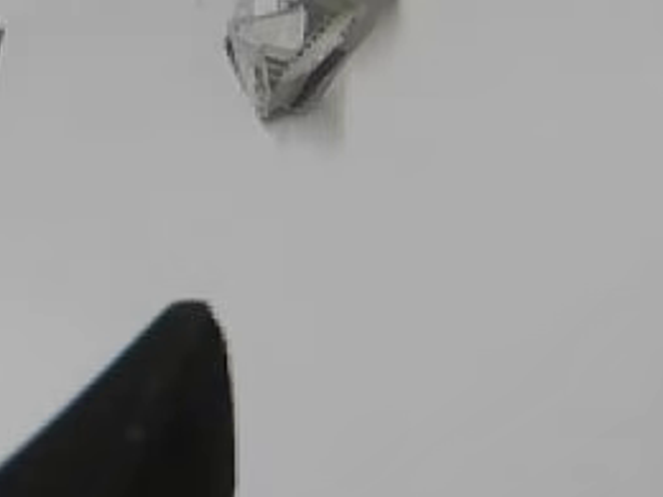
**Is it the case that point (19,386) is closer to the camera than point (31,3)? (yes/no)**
Yes

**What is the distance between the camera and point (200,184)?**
Around 40.3 centimetres

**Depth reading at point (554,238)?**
Around 39.1 centimetres

